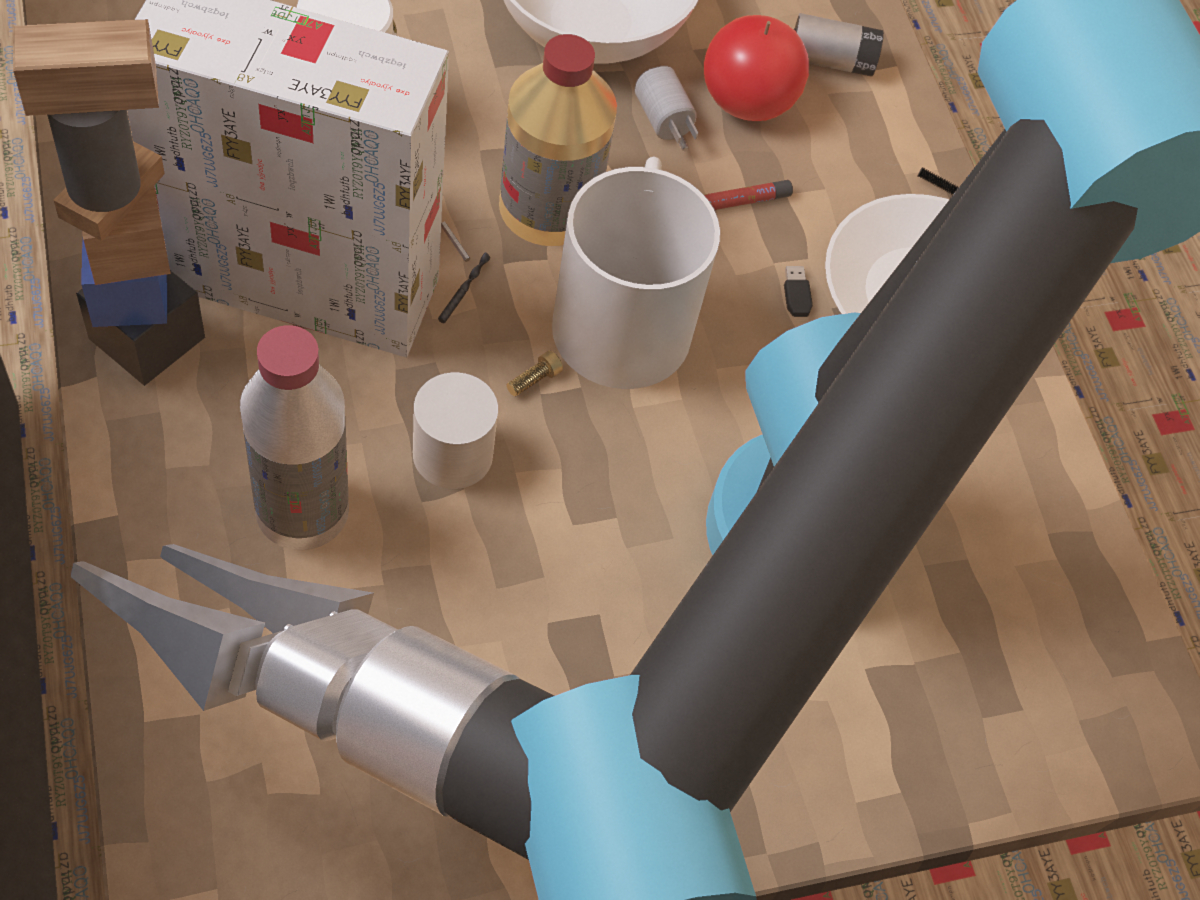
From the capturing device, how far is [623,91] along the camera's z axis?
1.149 metres

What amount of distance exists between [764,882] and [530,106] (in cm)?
46.8

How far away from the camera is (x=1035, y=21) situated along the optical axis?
0.674 m

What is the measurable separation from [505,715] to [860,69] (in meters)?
0.654

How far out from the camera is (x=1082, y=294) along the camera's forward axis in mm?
673

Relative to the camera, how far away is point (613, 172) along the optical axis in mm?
973

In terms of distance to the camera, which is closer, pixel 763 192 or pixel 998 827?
pixel 998 827

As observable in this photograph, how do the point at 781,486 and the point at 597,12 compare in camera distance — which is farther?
the point at 597,12

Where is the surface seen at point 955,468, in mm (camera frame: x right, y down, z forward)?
(144, 7, 665)

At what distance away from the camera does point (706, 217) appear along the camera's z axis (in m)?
0.973

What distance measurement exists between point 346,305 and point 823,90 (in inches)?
15.73

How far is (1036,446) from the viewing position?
1036 millimetres

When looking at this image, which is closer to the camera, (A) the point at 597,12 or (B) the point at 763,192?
(B) the point at 763,192

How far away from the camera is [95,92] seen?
2.635 ft

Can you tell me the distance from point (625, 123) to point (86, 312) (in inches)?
15.29

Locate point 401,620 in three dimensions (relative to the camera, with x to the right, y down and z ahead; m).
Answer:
(-0.112, 0.096, 0.928)

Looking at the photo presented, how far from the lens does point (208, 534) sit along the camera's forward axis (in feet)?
3.090
